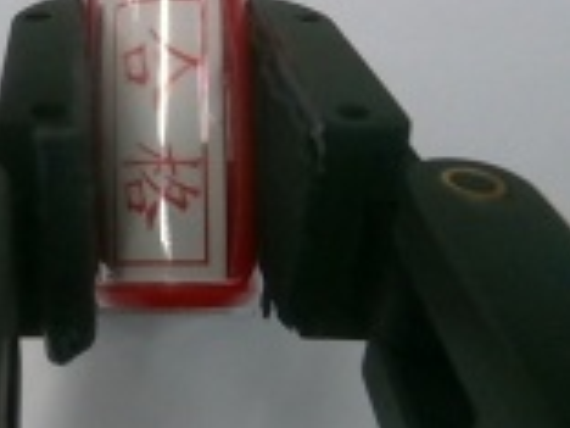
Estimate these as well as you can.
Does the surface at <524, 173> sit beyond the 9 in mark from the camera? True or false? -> false
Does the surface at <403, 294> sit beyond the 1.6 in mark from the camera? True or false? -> true
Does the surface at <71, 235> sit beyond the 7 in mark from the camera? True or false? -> false
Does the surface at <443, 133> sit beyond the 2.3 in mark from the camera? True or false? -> true
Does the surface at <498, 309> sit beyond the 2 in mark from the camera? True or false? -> true
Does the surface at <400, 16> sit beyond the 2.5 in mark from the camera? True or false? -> true
